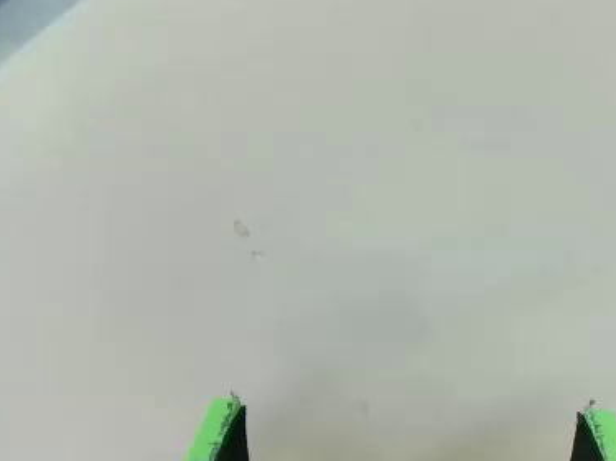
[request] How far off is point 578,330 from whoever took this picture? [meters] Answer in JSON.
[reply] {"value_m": 0.217}
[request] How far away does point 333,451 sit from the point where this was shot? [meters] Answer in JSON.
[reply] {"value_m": 0.234}
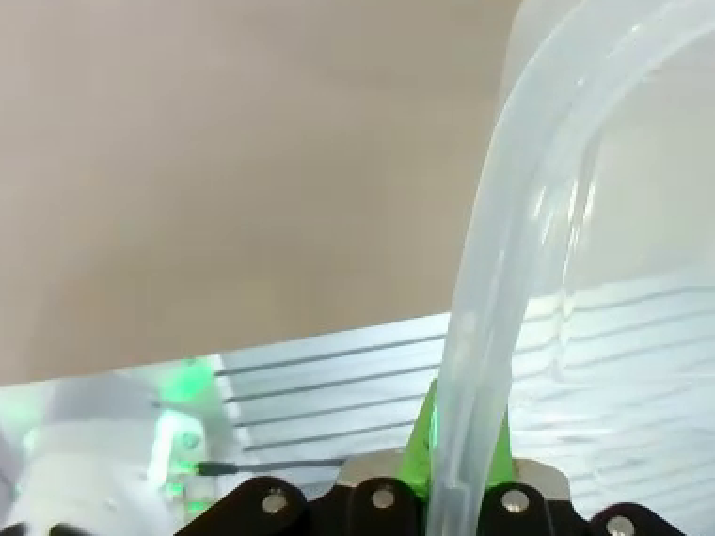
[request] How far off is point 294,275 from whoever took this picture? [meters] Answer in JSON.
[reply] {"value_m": 0.383}
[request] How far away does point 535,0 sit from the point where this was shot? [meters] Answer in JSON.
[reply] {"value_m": 0.310}
